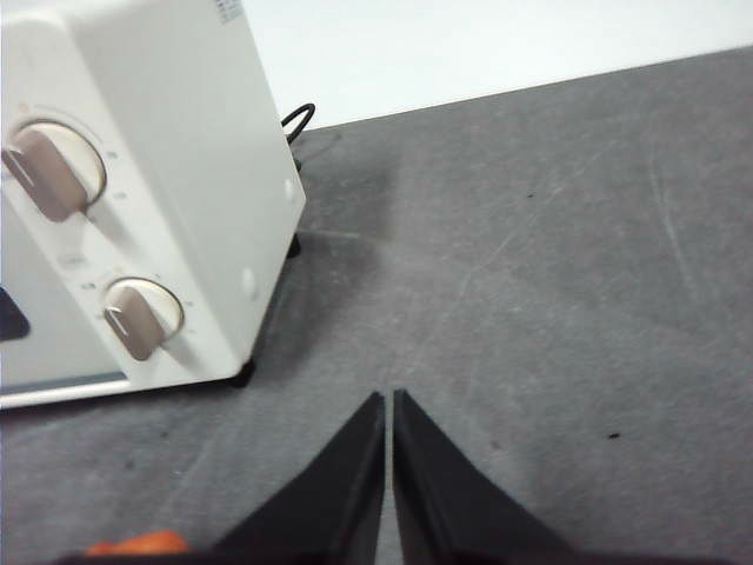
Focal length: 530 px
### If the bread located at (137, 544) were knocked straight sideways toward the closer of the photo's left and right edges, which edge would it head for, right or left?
left

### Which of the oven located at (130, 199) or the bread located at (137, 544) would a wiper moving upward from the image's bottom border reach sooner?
the bread

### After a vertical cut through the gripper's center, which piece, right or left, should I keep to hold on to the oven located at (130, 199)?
left

